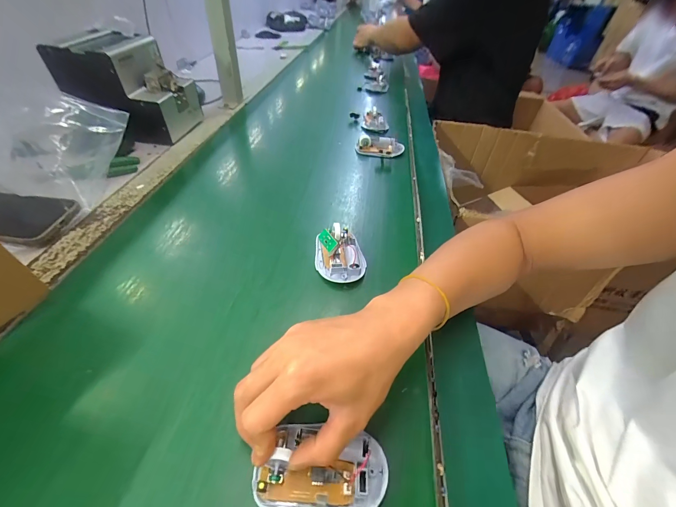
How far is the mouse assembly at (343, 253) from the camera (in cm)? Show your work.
Edge pixels: (338, 222), (338, 283)
Actual size: about 7.5 cm
Size in pixels = 283 - 222 = 61 px
Focal length: about 300 px
Distance = focal length * actual size / size in pixels = 300 * 7.5 / 61 = 36.9 cm
